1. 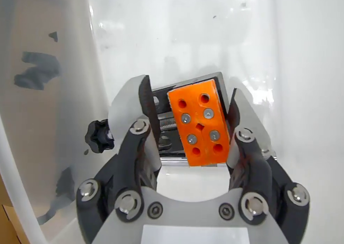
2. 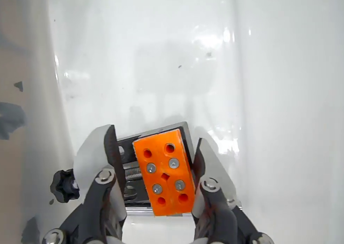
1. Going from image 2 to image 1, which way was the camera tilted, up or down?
Down
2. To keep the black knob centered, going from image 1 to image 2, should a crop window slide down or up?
Down
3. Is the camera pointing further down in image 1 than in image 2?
Yes
